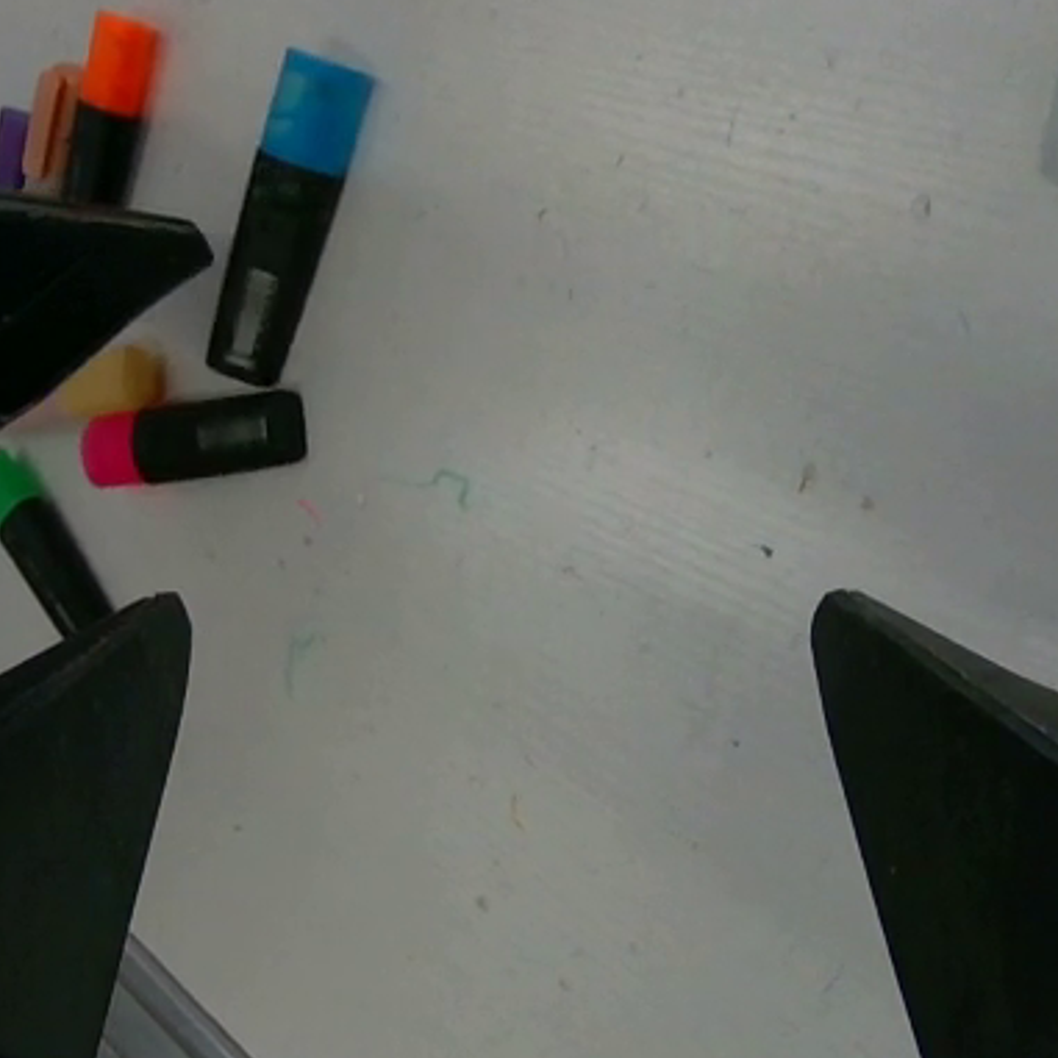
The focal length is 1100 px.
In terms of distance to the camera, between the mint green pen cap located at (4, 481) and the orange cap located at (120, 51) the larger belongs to the mint green pen cap.
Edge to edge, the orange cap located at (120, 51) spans 2.4 cm.
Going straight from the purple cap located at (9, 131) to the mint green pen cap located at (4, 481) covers 14.1 cm.
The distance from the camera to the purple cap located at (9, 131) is 43.0 cm.
